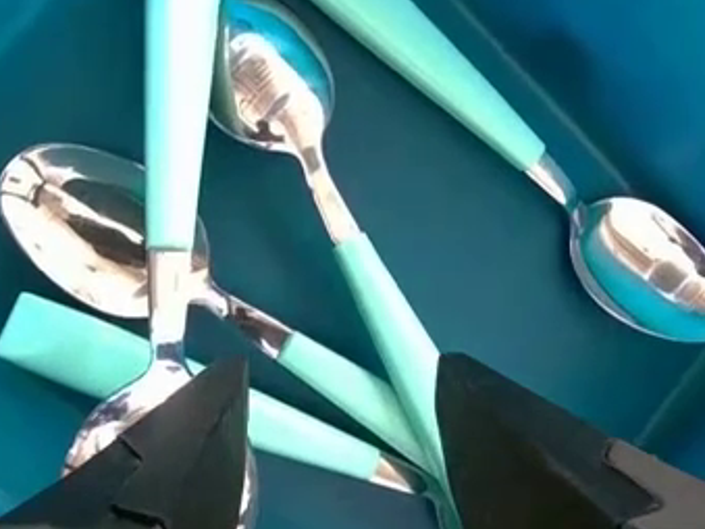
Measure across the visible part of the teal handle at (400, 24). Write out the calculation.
Real size ≈ 1.6 cm
Edges: (373, 51), (416, 9)
Size in the image = √((416 - 373)² + (51 - 9)²) = 60 px
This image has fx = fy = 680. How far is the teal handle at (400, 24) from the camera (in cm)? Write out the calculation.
Depth = focal length · real size / size in the image = 680 · 1.6 / 60 = 18.1 cm
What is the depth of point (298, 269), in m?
0.202
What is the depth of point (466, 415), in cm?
9.3
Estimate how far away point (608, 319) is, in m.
0.230
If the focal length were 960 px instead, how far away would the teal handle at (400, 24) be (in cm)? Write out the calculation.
Depth = focal length · real size / size in the image = 960 · 1.6 / 60 = 25.6 cm
